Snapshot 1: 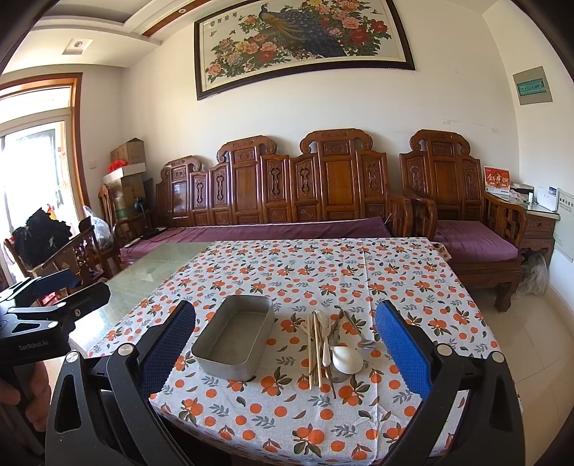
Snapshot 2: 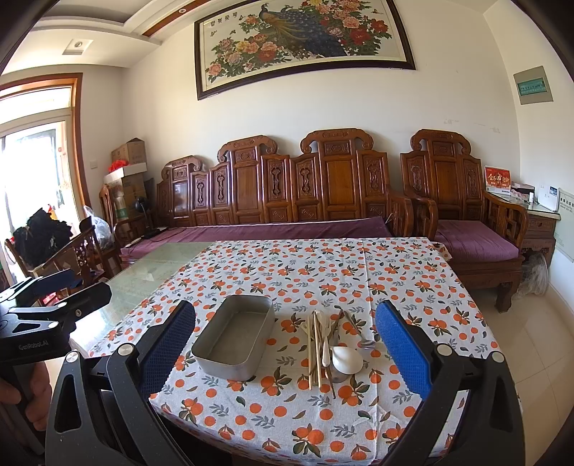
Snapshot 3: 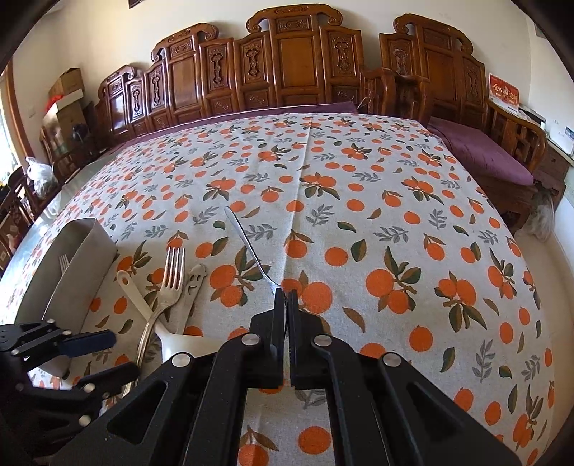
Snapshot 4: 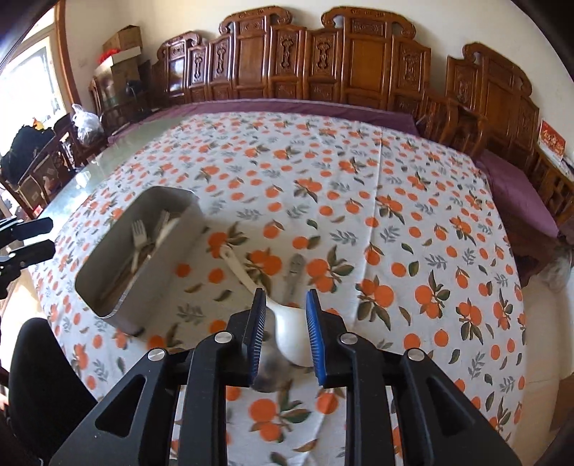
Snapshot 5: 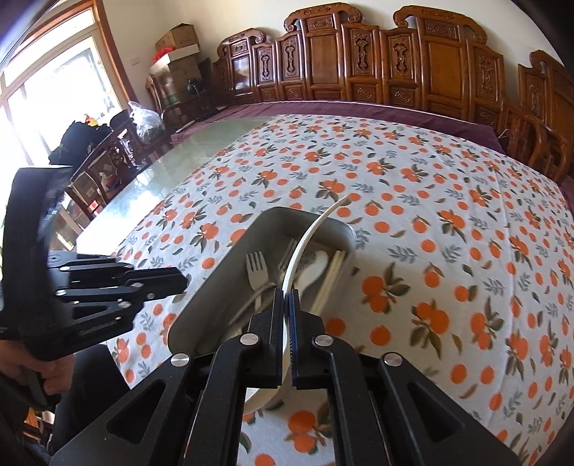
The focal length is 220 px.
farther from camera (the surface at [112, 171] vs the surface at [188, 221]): the surface at [112, 171]
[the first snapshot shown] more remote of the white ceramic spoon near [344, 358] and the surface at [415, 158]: the surface at [415, 158]
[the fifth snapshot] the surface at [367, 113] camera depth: 3 feet
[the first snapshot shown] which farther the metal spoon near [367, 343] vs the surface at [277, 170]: the surface at [277, 170]
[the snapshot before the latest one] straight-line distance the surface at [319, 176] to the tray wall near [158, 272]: 1 foot
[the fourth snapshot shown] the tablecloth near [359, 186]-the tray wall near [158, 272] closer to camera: the tray wall
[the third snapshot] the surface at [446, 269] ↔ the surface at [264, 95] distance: 4 feet
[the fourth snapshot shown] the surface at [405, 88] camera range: 3 feet
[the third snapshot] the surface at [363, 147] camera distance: 1 foot
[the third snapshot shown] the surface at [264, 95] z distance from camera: 3 feet
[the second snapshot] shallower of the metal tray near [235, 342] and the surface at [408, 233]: the metal tray near [235, 342]
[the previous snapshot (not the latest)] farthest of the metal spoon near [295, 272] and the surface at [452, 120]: the surface at [452, 120]
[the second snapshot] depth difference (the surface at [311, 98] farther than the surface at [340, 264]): 2 feet
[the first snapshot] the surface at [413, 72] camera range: 3 feet
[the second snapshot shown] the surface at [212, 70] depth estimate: 5 feet
